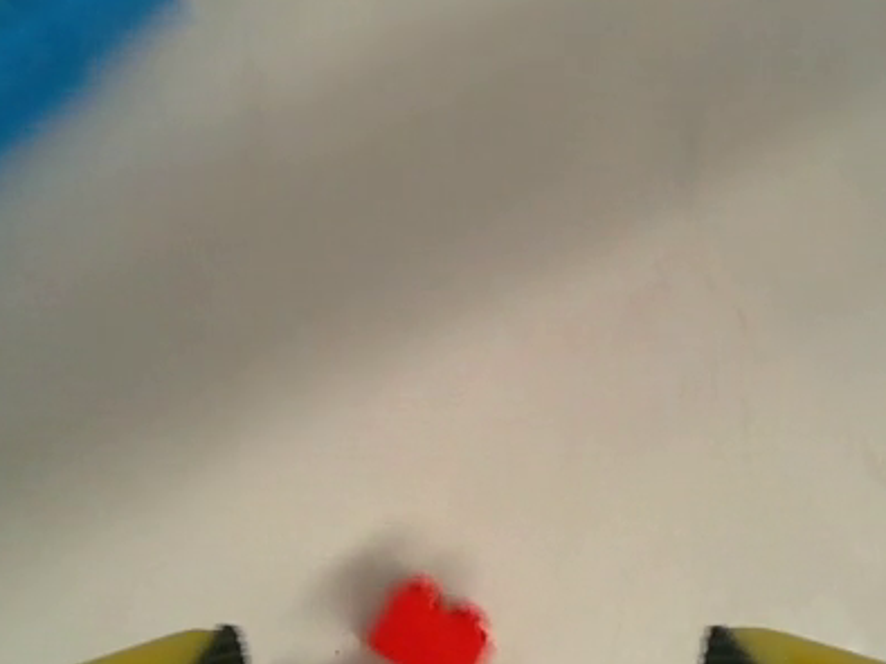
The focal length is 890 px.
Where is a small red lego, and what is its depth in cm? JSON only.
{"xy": [428, 635], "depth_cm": 24.8}
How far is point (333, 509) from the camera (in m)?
0.283
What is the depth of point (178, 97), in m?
0.312
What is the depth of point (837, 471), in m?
0.318
